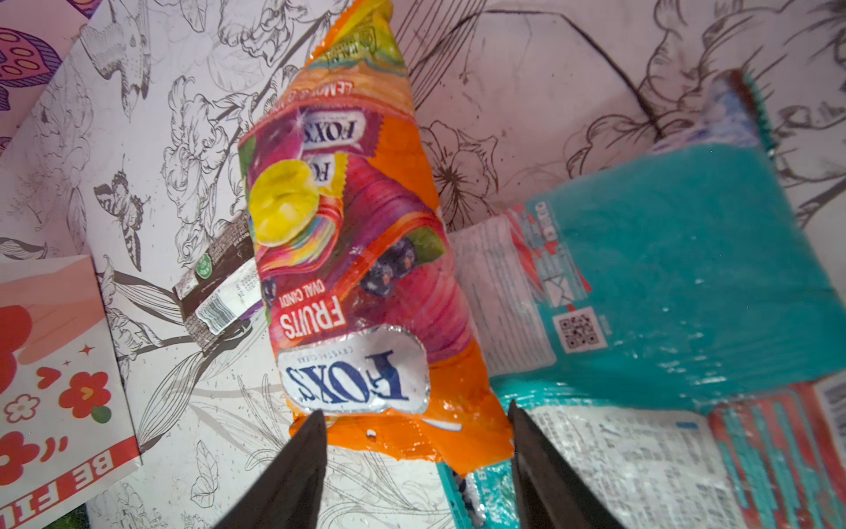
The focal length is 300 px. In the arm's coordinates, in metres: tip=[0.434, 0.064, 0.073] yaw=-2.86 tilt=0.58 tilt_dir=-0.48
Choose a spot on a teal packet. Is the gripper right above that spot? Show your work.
Teal packet: pixel (663, 266)
Spot straight below the gripper: (422, 412)
Gap right in the image ≈ 0.067 m
Gap up in the image ≈ 0.049 m
Image right, in the arm's axes = (cos(yaw), sin(yaw)) = (cos(-2.86), sin(-2.86)) = (-0.961, -0.278)
Image up, in the arm's axes = (-sin(yaw), cos(yaw)) = (0.278, -0.961)
Move = gap right * image right + gap up * image up = 0.067 * (-0.961, -0.278) + 0.049 * (0.278, -0.961) = (-0.051, -0.066) m
Target = tip + move = (0.434, 0.064) + (-0.051, -0.066) = (0.383, -0.002) m
Length of the move = sqrt((-0.051)^2 + (-0.066)^2) = 0.083 m
Lined up (within 0.02 m)? 0.083 >= 0.02, so no
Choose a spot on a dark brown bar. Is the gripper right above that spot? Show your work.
Dark brown bar: pixel (215, 293)
Spot straight below the gripper: (422, 412)
Gap right in the image ≈ -0.159 m
Gap up in the image ≈ 0.021 m
Image right, in the arm's axes = (cos(yaw), sin(yaw)) = (cos(-2.86), sin(-2.86)) = (-0.961, -0.278)
Image up, in the arm's axes = (-sin(yaw), cos(yaw)) = (0.278, -0.961)
Move = gap right * image right + gap up * image up = -0.159 * (-0.961, -0.278) + 0.021 * (0.278, -0.961) = (0.159, 0.024) m
Target = tip + move = (0.434, 0.064) + (0.159, 0.024) = (0.593, 0.088) m
Length of the move = sqrt(0.159^2 + 0.024^2) = 0.161 m
Lined up (within 0.02 m)? 0.161 >= 0.02, so no
